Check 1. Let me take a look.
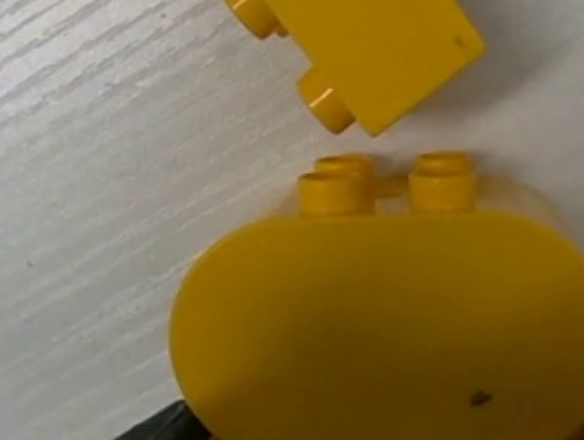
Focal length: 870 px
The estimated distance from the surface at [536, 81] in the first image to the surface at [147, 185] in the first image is 0.07 m.
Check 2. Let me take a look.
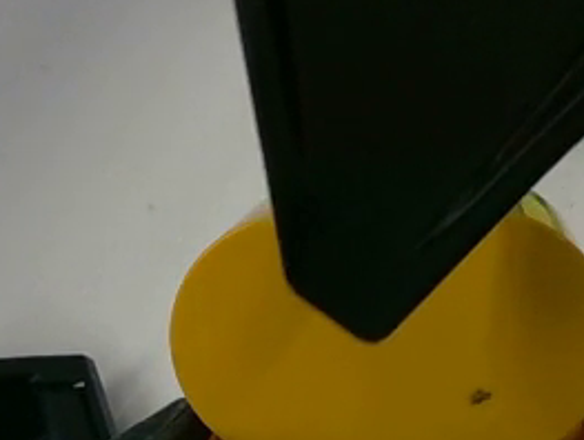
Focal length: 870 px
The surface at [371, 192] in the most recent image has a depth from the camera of 0.08 m.
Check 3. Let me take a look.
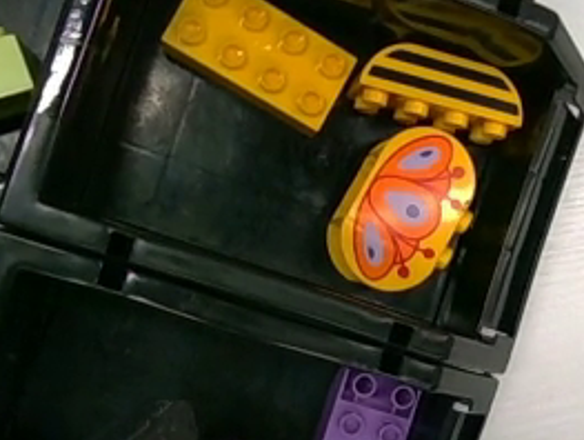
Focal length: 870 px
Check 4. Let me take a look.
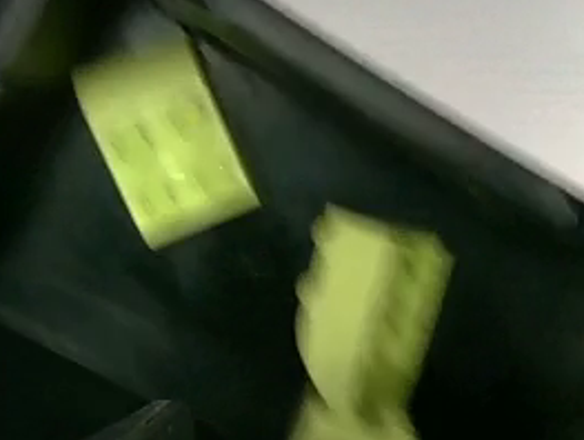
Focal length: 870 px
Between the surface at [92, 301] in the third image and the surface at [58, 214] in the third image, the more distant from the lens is the surface at [92, 301] in the third image.
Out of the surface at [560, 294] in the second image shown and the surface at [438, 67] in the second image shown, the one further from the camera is the surface at [560, 294] in the second image shown.
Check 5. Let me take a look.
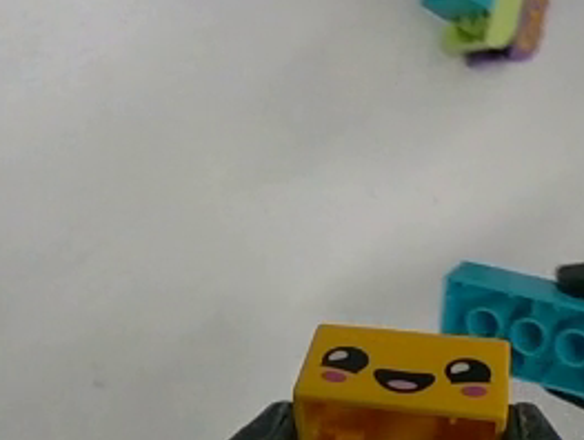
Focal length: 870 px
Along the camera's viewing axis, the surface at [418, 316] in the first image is 0.11 m out.
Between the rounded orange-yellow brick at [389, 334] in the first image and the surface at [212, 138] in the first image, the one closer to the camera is the rounded orange-yellow brick at [389, 334] in the first image.
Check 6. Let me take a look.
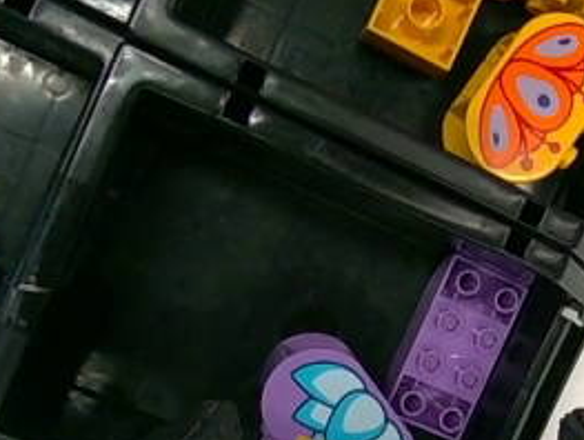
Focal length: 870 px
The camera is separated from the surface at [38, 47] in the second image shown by 0.55 m.
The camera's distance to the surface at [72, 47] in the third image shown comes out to 0.27 m.
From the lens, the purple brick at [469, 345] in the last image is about 0.31 m away.
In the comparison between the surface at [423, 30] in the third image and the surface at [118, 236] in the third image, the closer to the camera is the surface at [118, 236] in the third image.
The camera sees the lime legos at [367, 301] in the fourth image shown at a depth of 0.22 m.
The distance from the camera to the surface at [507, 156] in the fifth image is 0.48 m.
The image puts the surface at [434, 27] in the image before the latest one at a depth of 0.44 m.
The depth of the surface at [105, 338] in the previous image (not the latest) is 0.35 m.
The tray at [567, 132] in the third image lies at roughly 0.33 m from the camera.
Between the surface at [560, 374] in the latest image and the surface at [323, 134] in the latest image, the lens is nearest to the surface at [323, 134] in the latest image.
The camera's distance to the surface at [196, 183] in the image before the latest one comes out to 0.37 m.
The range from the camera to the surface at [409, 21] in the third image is 0.31 m.
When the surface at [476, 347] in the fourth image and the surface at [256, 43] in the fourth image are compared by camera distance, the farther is the surface at [476, 347] in the fourth image.
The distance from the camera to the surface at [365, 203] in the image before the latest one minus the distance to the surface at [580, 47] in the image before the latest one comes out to -0.09 m.
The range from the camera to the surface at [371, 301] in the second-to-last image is 0.42 m.
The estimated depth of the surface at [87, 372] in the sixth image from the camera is 0.32 m.
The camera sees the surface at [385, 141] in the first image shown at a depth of 0.14 m.
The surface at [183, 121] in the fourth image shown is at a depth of 0.23 m.
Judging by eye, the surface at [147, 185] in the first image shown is 0.15 m from the camera.
